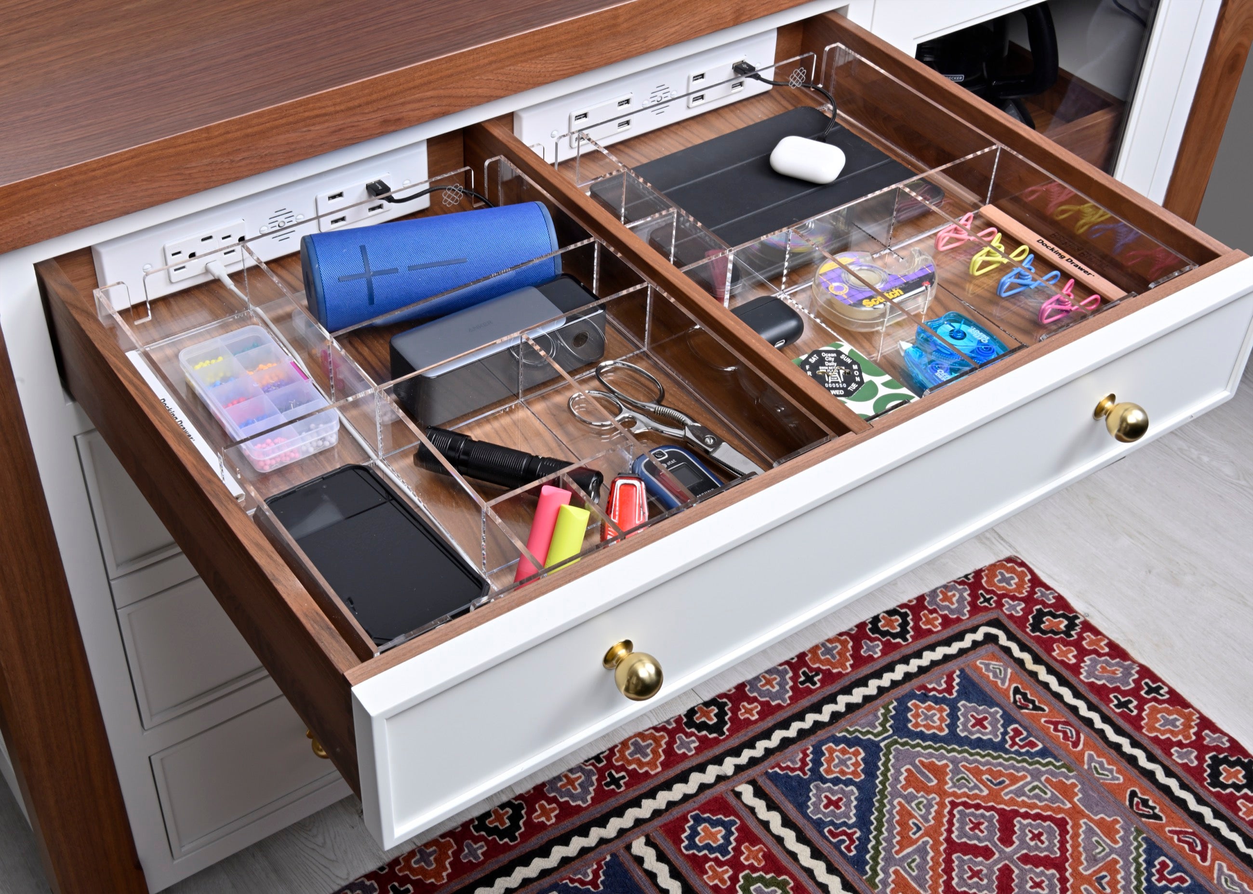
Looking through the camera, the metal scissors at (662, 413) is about 1.268 metres away.
